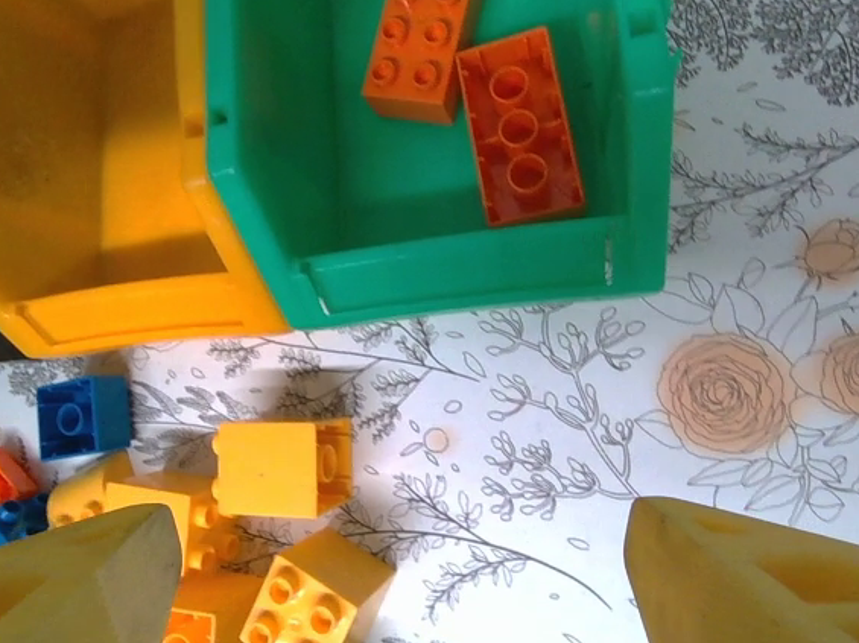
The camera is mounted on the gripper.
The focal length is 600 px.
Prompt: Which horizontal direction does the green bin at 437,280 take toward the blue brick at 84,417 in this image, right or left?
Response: left

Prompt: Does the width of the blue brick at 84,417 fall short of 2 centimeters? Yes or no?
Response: No

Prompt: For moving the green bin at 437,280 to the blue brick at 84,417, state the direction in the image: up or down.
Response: down

